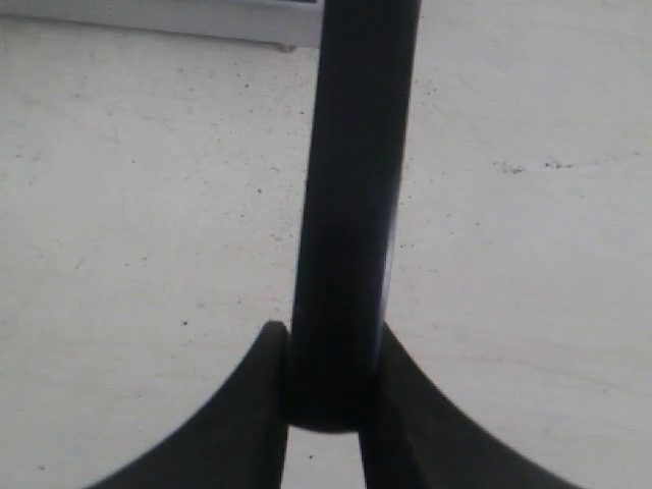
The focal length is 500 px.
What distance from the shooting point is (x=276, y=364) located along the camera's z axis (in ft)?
0.304

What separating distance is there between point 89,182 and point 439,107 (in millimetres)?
128

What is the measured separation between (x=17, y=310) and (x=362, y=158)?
0.509 feet

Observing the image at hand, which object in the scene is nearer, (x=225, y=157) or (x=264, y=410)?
(x=264, y=410)

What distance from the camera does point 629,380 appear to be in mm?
179

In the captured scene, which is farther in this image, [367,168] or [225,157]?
[225,157]

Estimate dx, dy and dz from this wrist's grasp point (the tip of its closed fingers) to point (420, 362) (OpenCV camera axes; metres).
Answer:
(0.035, 0.018, 0.060)

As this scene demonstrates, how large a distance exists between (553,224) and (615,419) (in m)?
0.072

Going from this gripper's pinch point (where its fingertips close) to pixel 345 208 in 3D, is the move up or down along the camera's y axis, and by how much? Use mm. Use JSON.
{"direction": "up", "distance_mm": 34}

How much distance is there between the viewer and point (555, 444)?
180mm

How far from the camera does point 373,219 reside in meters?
0.088

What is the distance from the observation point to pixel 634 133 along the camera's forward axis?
0.588 ft

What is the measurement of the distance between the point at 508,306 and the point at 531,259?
1.8cm

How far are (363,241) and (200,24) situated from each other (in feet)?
0.385

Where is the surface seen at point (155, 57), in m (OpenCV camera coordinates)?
(-0.061, -0.059, 0.181)

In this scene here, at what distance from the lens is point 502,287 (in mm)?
180

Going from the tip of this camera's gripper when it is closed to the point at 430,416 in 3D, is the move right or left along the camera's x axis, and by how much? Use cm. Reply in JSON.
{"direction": "right", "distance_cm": 1.7}

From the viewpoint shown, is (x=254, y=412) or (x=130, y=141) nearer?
(x=254, y=412)

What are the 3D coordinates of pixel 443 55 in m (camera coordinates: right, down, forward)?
(0.042, -0.060, 0.180)

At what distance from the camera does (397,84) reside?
0.089m

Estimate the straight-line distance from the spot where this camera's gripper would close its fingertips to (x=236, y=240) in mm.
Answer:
73

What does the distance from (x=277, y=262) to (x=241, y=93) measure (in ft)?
0.204

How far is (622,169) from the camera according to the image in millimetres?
179

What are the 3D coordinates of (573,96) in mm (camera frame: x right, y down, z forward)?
(88, -45, 180)

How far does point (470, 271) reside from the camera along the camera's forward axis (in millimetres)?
180
